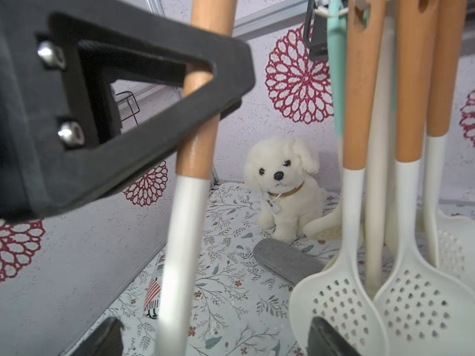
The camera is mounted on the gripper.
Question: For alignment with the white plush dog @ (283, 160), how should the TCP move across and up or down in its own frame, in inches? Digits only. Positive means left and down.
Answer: [-5.2, 2.7]

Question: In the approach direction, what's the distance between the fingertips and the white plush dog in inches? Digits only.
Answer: 15.5

